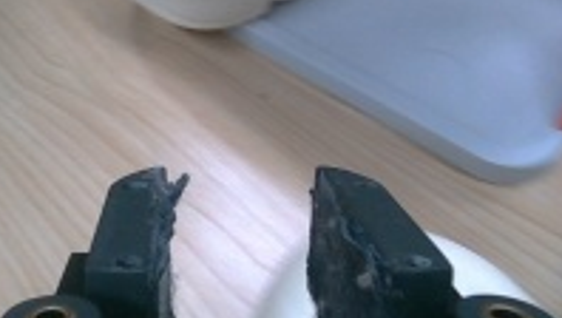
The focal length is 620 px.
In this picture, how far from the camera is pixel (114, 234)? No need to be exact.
8 cm
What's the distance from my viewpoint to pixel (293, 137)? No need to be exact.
27 cm
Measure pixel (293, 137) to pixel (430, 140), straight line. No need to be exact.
6 cm
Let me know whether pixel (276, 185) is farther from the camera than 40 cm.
No
